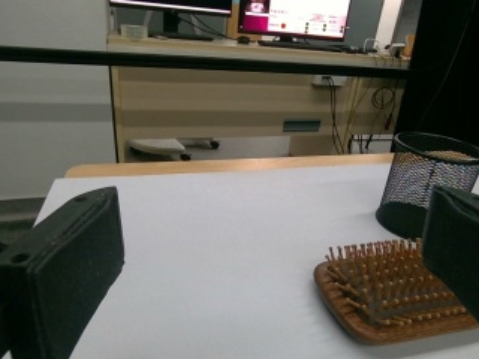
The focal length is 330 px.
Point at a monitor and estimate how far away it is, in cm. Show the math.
Pixel: (291, 20)
Endpoints: (238, 20), (348, 20)
Apparent span = 348 − 238 = 110 px
Real span ≈ 62.0 cm
Distance from the camera = focal length × real span / apparent span = 330 × 62.0 / 110 = 186.0 cm
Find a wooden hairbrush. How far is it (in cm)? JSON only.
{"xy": [394, 304], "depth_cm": 23.0}
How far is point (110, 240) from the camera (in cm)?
8.4
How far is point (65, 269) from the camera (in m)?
0.07
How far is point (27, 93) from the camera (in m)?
1.24
